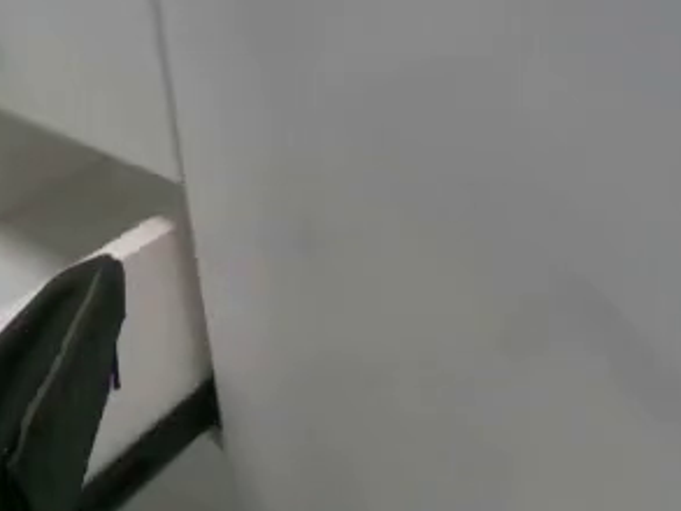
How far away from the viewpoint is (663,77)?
0.789 feet

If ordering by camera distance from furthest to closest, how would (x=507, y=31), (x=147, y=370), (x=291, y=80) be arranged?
(x=147, y=370) > (x=291, y=80) > (x=507, y=31)

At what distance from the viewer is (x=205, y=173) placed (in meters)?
0.41

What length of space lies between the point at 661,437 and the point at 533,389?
58mm

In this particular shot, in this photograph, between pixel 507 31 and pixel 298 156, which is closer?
pixel 507 31

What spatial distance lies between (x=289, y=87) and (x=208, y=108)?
59 mm

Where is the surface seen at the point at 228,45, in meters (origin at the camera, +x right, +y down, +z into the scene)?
(-0.050, -0.094, 0.349)

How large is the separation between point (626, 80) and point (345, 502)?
0.34 meters

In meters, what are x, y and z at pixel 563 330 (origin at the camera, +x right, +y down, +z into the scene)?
(0.093, 0.031, 0.313)

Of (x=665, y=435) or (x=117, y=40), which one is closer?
(x=665, y=435)

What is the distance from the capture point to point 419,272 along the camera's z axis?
0.35m

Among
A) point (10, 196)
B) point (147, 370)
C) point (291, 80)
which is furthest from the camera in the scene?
point (10, 196)

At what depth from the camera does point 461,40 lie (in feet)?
0.91

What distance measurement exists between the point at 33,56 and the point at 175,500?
0.42m

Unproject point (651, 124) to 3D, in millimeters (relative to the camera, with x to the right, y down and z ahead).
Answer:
(102, -43, 250)

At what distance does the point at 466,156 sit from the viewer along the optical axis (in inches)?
11.82

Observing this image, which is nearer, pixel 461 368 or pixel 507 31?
pixel 507 31

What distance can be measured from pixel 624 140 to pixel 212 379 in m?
0.35

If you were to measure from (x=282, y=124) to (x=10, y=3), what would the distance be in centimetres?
20.0

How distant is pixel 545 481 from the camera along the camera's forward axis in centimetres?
36.4

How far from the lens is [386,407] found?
412 millimetres

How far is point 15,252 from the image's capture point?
64.7 cm

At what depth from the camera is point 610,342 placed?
0.30 meters
